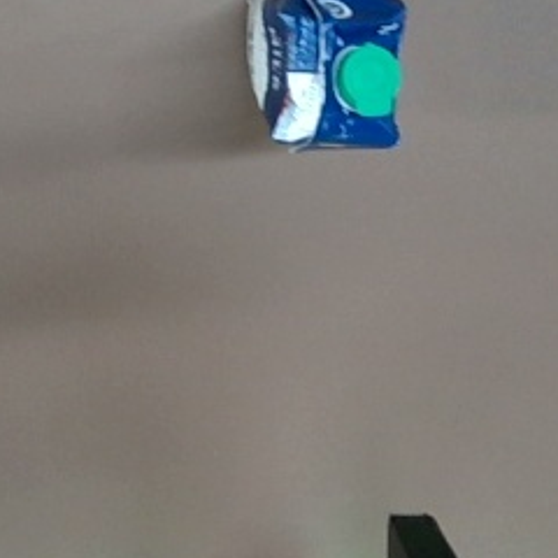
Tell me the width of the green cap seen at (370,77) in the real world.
about 3.3 cm
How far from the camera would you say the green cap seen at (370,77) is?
about 44.0 cm
